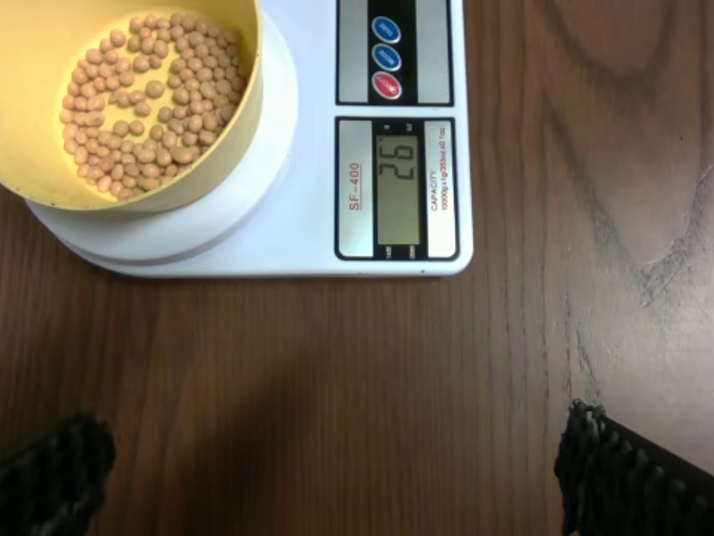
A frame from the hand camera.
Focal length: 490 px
What left-right shift would put the TCP in line with the pale yellow bowl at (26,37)?
A. 5.1 inches to the right B. 5.1 inches to the left
B
What's the distance between the gripper's fingertips and the scale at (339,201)?
A. 5.5 inches B. 3.7 inches
A
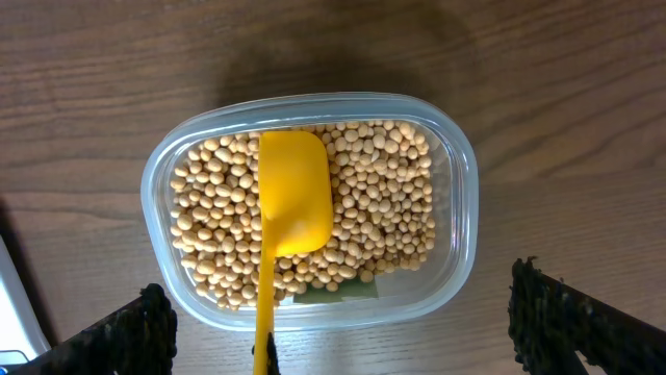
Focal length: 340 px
What left-right shift would put the TCP in line with the white scale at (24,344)?
A. 9.1 inches to the right B. 9.1 inches to the left
B
What's the distance between the gripper's fingertips and the yellow scoop?
A. 2.9 inches B. 4.8 inches C. 8.2 inches D. 13.8 inches
A
